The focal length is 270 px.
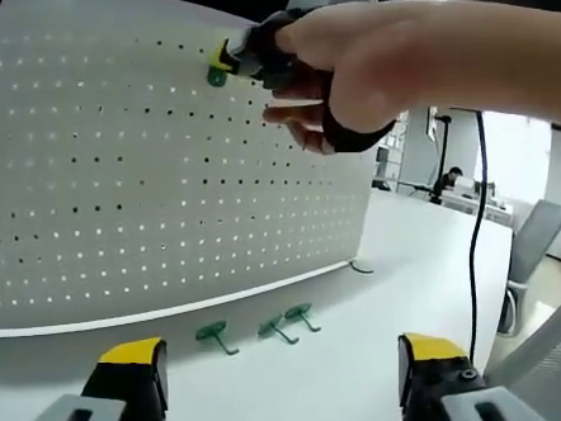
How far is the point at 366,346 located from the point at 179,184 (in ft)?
1.021

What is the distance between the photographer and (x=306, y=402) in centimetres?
21.8

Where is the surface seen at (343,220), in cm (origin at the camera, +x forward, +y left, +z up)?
(51.8, -12.3, -1.8)

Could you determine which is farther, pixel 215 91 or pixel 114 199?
pixel 215 91

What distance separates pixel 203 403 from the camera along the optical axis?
0.199 meters

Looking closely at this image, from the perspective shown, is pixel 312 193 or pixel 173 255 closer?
pixel 173 255

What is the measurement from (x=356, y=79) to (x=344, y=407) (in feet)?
0.919

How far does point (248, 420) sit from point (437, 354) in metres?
0.196

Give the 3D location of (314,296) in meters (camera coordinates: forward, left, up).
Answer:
(0.429, -0.056, -0.142)

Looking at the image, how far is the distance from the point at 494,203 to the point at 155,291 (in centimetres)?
404.6

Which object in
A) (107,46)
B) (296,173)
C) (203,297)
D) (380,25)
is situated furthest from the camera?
(296,173)

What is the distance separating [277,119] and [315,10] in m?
0.108

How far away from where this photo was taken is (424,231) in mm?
954

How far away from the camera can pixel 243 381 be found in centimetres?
23.8

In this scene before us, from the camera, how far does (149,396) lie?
6.4 centimetres

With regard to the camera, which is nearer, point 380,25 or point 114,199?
point 380,25

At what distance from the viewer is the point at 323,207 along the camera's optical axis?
1.535ft

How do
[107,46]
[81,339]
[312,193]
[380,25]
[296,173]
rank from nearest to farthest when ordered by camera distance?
[380,25] < [107,46] < [81,339] < [296,173] < [312,193]

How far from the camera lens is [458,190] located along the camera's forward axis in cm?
326.8

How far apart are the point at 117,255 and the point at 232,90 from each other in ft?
0.780

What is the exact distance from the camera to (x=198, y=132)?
291mm

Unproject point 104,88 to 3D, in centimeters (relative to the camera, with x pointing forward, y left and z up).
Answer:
(20.8, 17.7, 12.5)

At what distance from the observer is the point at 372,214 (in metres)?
1.110
